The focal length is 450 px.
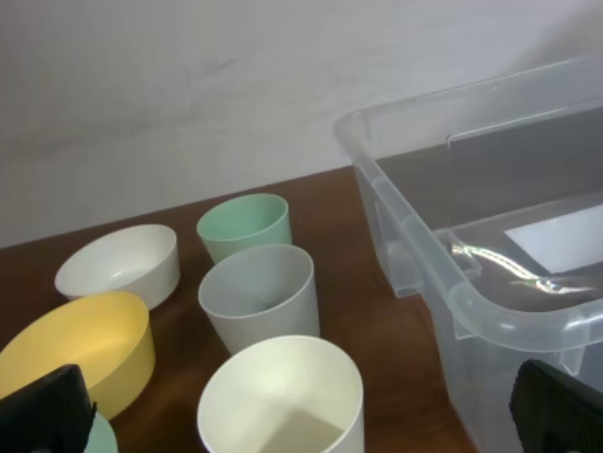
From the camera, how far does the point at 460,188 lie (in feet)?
1.345

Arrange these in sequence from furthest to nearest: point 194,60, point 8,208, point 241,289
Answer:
point 8,208, point 194,60, point 241,289

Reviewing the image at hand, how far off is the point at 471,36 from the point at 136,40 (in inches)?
16.40

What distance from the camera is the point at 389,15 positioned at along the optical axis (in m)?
0.543

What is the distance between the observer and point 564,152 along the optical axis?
405mm

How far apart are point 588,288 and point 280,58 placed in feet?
1.377

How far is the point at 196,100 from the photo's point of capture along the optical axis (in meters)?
0.572

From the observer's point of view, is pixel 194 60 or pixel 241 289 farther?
pixel 194 60

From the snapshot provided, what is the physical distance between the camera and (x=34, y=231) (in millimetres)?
637

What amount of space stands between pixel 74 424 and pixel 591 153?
18.19 inches

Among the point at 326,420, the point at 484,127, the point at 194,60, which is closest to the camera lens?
the point at 326,420

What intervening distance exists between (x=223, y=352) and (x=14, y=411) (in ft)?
0.962

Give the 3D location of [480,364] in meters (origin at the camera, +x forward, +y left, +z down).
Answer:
(0.181, -0.074, 0.057)

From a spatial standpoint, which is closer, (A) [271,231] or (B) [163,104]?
(A) [271,231]

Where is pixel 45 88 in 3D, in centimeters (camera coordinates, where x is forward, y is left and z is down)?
(55.0, 31.6, -17.1)

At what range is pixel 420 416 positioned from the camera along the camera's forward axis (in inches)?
10.66

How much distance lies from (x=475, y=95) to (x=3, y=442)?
1.254 feet

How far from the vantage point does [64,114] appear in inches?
22.27

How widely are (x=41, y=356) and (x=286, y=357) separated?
238 mm

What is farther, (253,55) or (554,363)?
(253,55)

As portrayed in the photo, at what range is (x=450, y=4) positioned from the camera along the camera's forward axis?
544 mm

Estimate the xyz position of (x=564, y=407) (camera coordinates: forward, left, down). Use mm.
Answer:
(77, -46, 32)

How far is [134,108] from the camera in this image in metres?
0.570
